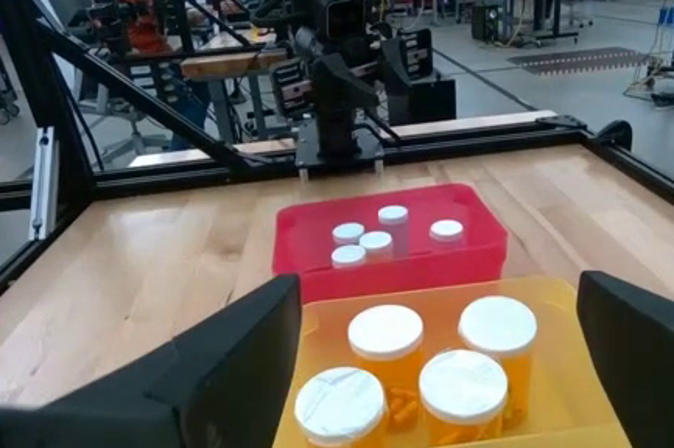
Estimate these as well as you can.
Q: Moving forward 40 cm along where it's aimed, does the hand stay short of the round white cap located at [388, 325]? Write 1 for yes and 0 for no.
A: 0
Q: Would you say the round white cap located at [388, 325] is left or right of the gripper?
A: Left.
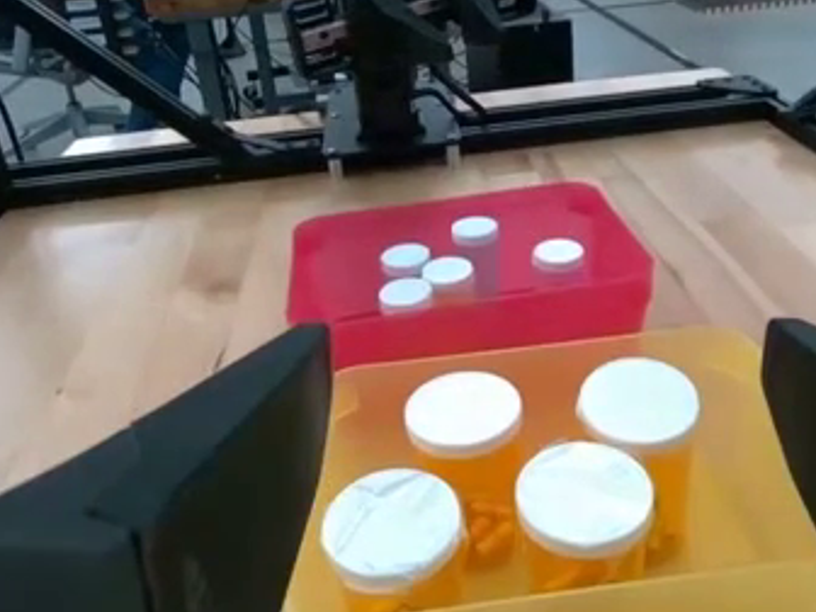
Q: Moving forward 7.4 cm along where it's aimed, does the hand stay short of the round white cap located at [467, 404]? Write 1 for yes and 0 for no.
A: 1
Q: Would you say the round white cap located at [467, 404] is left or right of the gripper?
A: Left.
